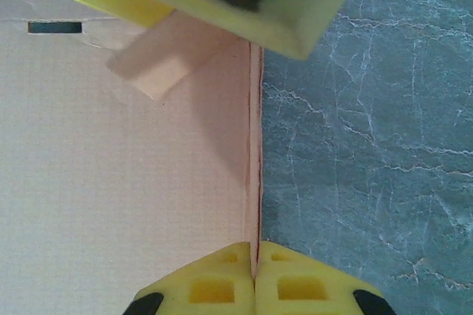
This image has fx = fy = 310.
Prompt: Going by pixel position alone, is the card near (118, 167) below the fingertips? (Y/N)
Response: N

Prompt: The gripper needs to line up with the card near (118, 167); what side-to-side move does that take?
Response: Left by 5.6 cm

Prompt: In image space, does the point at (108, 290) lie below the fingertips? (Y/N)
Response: Y

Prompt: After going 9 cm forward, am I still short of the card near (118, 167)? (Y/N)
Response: N

